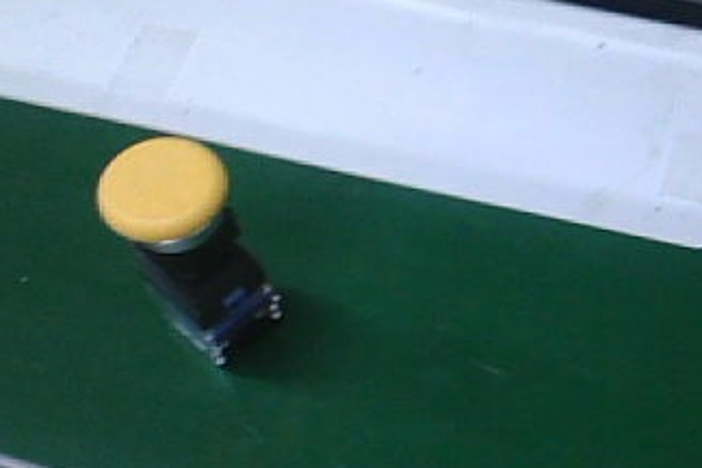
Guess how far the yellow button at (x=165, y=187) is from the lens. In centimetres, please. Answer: The camera is 31.2 cm from the yellow button at (x=165, y=187).
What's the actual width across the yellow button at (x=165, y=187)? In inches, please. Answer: It measures about 1.5 in.
